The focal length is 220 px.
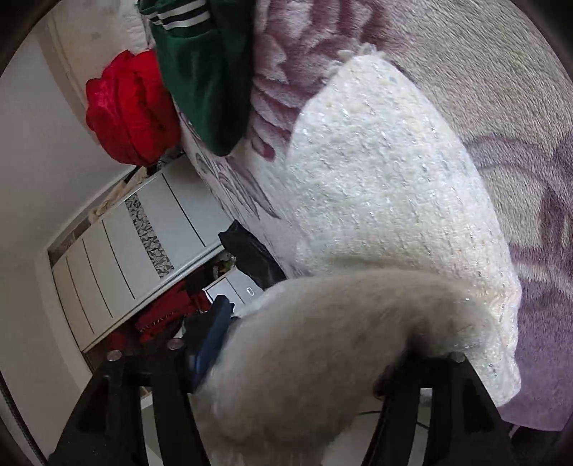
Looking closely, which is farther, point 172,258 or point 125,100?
point 172,258

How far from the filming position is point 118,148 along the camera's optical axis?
0.707 meters

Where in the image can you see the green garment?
(201, 82)

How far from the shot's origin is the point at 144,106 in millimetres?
615

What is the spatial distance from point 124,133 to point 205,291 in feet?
4.186

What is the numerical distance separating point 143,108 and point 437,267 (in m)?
1.002

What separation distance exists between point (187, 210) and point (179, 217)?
0.093 metres

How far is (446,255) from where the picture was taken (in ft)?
0.560

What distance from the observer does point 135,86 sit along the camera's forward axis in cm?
57.6

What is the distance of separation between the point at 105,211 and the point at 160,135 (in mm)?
1486

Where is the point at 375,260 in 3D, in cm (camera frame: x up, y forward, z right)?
(-2.2, 27.8, 12.6)

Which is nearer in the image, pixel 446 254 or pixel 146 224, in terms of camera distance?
pixel 446 254

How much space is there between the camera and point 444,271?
0.602ft

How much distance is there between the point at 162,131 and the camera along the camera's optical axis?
74.2 centimetres

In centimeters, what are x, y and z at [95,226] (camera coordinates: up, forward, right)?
(18.8, 161.9, -188.7)

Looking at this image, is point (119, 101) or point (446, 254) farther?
point (119, 101)

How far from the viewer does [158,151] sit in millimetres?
803

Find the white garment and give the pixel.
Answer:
(376, 197)

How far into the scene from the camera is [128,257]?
5.286ft
